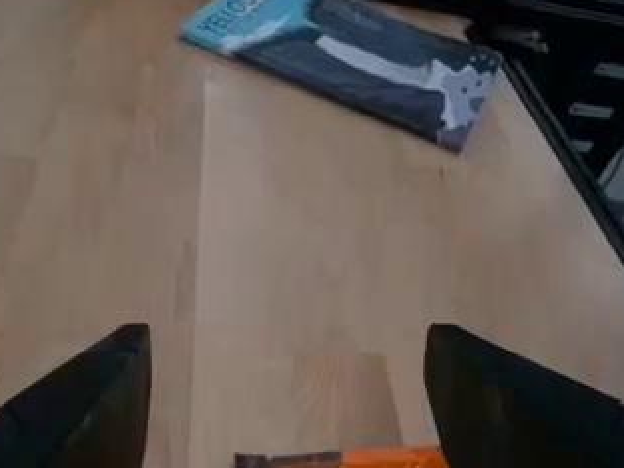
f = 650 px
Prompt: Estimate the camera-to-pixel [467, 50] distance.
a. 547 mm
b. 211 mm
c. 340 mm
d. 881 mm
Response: a. 547 mm

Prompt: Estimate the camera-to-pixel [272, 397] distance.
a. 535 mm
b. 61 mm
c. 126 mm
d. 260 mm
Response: d. 260 mm

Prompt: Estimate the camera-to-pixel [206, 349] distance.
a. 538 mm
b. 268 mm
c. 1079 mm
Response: b. 268 mm

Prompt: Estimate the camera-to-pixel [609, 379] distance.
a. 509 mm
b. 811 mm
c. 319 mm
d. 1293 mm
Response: c. 319 mm

